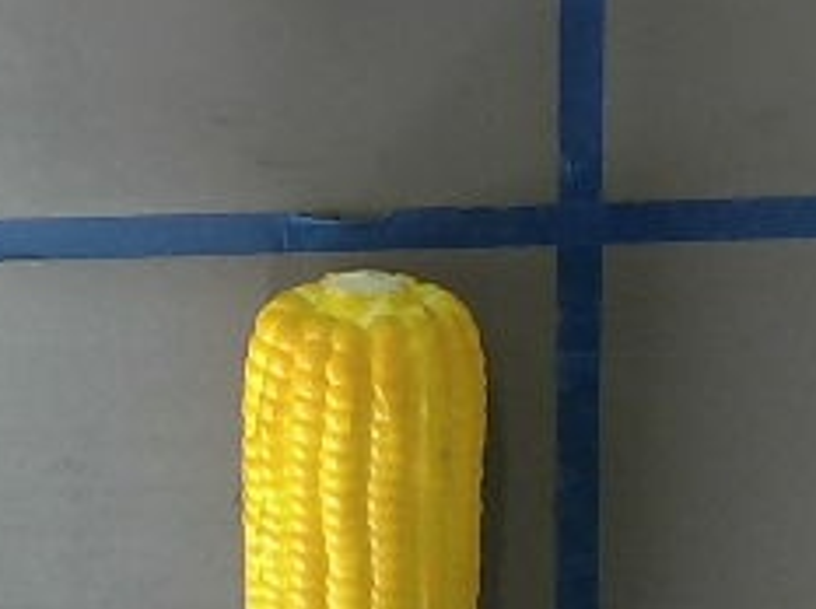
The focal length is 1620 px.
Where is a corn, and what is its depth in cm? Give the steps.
Location: (362, 383)
Opposite edges: (246, 593), (474, 593)
Apparent span = 474 - 246 = 228 px
Real span ≈ 4.8 cm
Depth = focal length · real span / apparent span = 1620 · 4.8 / 228 = 34.1 cm
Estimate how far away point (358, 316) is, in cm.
33.3
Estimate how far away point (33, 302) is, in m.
0.370
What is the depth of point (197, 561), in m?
0.381
